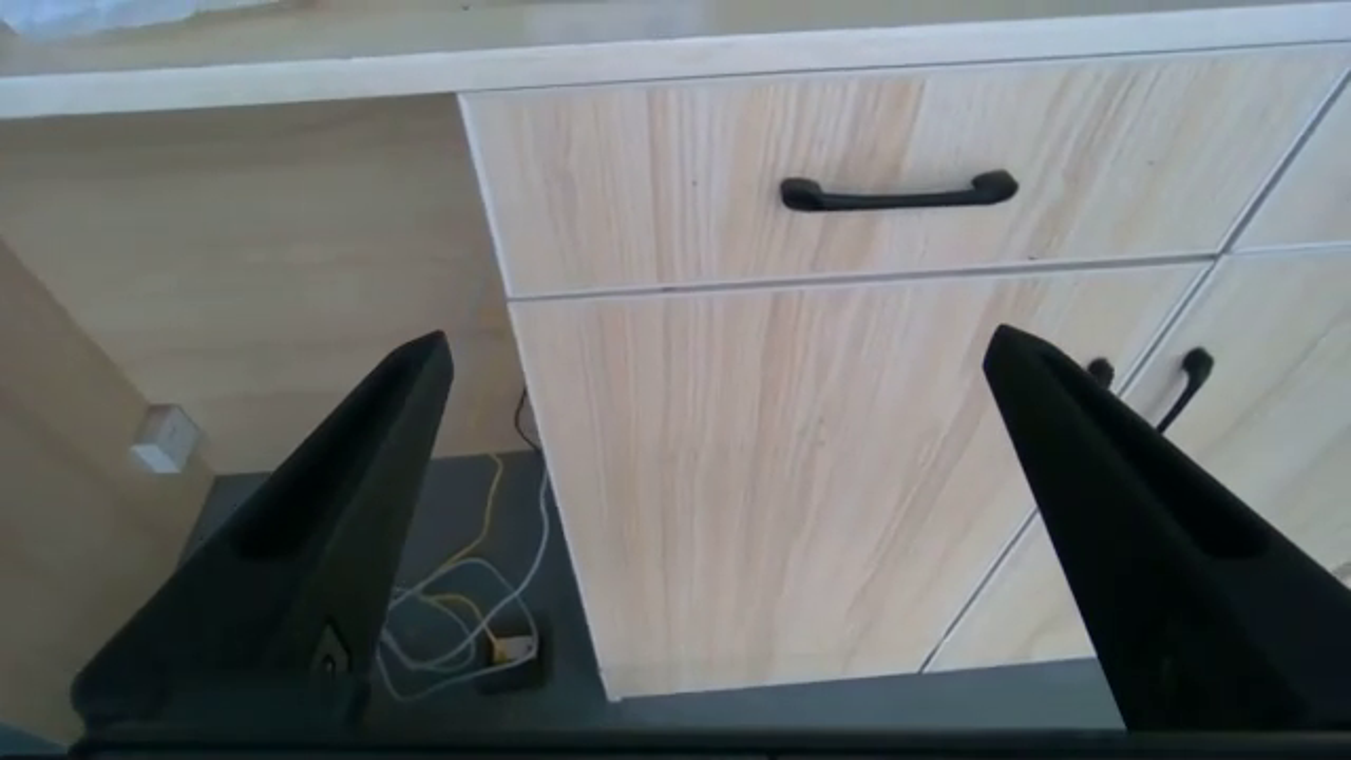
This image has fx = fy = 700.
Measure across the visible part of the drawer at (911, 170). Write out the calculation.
Actual span ≈ 43.0 cm
Edges: (487, 195), (1285, 149)
Span in pixels = √((1285 - 487)² + (195 - 149)²) = 799 px
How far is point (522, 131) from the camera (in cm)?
31.6
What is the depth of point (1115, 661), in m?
0.088
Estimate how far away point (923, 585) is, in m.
0.797
